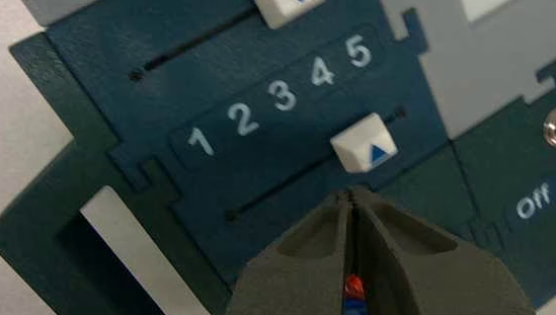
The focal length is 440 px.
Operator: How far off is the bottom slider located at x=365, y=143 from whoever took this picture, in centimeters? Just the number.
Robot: 14.1
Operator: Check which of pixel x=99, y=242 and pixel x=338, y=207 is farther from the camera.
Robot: pixel x=99, y=242
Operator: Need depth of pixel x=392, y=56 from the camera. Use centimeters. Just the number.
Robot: 15.0
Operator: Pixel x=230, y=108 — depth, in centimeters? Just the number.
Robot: 14.2
